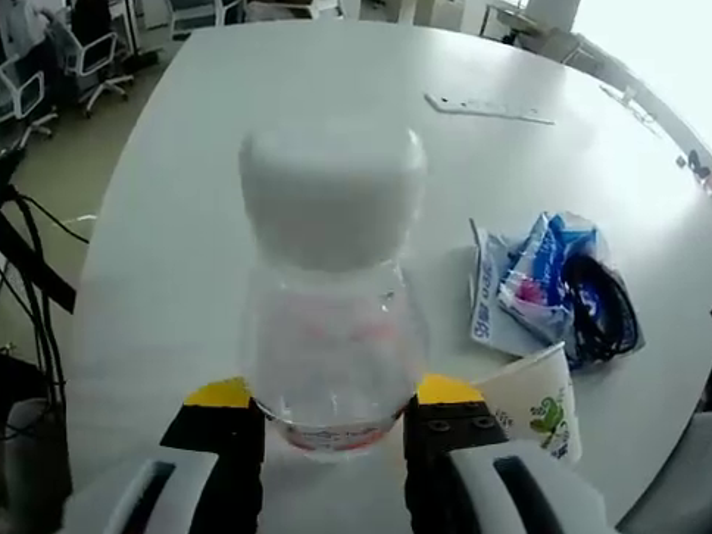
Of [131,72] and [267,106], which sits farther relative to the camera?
[131,72]

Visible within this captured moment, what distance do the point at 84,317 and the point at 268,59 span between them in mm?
522

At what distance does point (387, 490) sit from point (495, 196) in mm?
299

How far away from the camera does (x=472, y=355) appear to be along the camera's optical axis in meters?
0.212

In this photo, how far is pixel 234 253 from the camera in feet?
0.768

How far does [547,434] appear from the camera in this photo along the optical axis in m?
0.132

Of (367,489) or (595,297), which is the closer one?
(367,489)

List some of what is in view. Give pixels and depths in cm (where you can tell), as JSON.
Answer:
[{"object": "cup", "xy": [528, 406], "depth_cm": 14.1}, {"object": "bottle", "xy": [333, 318]}]

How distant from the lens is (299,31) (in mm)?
588

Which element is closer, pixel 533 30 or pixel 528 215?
pixel 528 215

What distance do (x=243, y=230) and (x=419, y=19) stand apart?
12.042ft

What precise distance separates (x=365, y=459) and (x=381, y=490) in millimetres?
24

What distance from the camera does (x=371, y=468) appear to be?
16.3 cm

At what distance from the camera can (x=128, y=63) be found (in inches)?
75.83

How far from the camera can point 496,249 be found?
250 millimetres

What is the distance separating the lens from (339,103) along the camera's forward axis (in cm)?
38.3

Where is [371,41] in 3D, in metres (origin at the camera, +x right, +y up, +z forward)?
(0.045, 0.515, 0.577)

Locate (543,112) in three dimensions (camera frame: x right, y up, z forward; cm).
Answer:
(39.8, 30.7, 49.8)
